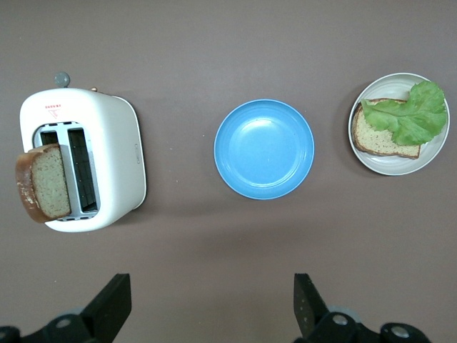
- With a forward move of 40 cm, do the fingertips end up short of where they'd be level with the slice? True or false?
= false
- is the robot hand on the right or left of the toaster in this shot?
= right
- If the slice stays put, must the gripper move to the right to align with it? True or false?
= false
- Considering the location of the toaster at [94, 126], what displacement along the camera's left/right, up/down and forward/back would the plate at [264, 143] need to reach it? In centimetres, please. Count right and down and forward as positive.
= [-27.2, -0.8, -15.3]
